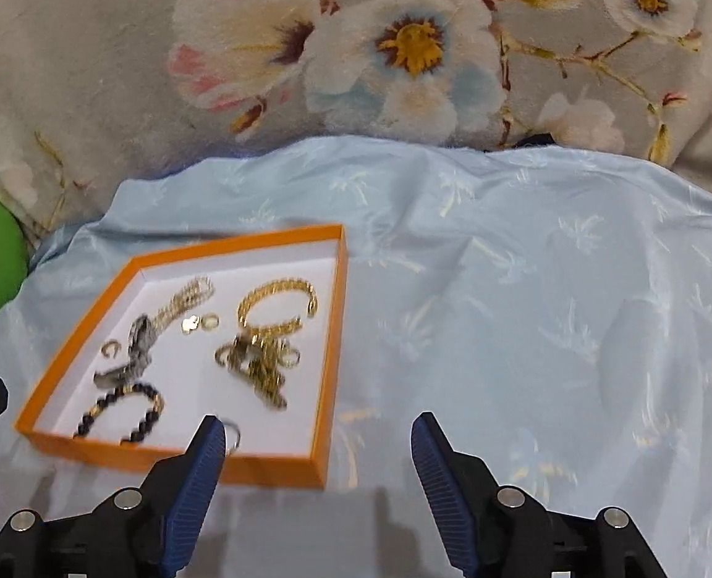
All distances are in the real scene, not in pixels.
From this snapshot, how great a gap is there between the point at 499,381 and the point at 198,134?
1.346ft

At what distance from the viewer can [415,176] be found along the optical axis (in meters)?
0.338

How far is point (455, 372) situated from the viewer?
0.671 feet

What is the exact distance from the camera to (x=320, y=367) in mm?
223

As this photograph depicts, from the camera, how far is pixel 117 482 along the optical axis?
0.530 feet

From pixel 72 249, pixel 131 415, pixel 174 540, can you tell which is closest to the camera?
pixel 174 540

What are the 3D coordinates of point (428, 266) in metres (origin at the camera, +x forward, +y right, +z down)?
(0.281, 0.054, -0.017)

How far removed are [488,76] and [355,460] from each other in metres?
0.399

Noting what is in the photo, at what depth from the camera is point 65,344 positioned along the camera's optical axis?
0.736ft

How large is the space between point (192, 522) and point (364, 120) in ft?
1.357

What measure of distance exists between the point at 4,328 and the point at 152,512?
435 mm

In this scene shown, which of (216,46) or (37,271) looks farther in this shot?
(37,271)

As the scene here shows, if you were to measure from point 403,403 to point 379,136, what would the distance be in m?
0.320

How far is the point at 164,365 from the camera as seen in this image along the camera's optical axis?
9.45 inches

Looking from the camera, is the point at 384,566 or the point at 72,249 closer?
the point at 384,566

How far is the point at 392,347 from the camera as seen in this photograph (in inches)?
8.96

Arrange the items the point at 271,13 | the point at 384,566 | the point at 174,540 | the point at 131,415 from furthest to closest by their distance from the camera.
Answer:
the point at 271,13, the point at 131,415, the point at 384,566, the point at 174,540

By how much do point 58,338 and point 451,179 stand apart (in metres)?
0.393

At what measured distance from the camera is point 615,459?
0.466 feet

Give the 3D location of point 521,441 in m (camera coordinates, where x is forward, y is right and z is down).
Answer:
(0.164, 0.083, 0.071)

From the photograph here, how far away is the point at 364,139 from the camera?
1.275 feet

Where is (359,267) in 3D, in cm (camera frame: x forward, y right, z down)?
(30.3, 0.3, -1.7)

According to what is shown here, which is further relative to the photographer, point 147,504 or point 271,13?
point 271,13
